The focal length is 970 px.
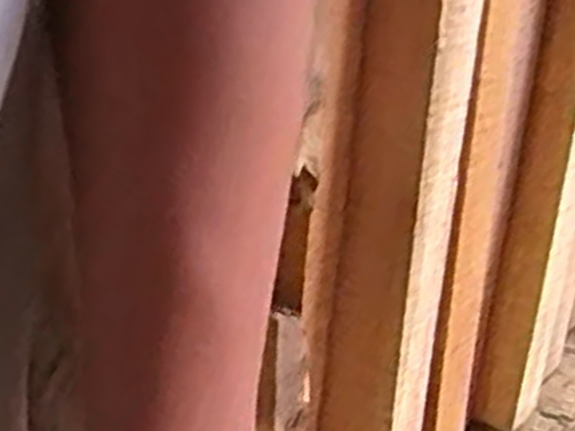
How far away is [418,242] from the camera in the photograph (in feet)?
1.530

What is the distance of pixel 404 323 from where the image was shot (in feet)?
1.580

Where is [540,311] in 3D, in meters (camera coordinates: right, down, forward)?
(0.157, 0.060, 0.593)

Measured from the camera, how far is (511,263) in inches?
23.10

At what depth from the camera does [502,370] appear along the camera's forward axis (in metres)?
0.606

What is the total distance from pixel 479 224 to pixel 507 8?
0.111 meters

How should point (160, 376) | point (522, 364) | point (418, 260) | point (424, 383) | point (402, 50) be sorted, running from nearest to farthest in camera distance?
point (160, 376)
point (402, 50)
point (418, 260)
point (424, 383)
point (522, 364)

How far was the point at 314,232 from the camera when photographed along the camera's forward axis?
17.54 inches

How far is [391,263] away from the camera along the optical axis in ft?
1.536

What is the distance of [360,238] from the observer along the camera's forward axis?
0.468 m

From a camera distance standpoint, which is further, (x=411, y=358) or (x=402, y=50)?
(x=411, y=358)

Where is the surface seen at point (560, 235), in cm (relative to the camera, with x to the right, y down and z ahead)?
(16.4, 1.2, 57.3)

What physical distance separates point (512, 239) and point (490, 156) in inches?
4.40

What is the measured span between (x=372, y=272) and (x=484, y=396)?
0.183m

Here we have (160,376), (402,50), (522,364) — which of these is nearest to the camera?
(160,376)

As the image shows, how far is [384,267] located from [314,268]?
38 mm

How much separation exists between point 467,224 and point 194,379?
0.275 meters

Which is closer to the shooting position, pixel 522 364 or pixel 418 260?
pixel 418 260

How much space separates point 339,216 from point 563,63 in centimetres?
15.7

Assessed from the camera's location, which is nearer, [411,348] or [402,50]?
[402,50]

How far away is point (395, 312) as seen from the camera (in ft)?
1.573

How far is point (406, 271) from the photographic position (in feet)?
1.538

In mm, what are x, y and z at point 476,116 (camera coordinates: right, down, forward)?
(91, -47, 461)
